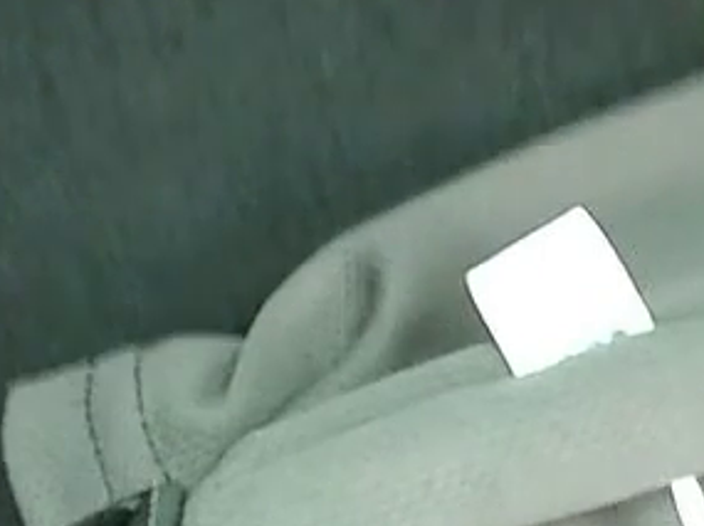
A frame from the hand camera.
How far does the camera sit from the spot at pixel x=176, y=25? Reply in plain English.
The spot at pixel x=176, y=25 sits about 0.159 m away.
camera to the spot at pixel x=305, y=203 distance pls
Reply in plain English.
I'd estimate 0.161 m.
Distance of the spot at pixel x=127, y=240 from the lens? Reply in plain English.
The spot at pixel x=127, y=240 sits about 0.160 m away.
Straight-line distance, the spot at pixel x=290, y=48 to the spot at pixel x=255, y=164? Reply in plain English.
Approximately 0.017 m.
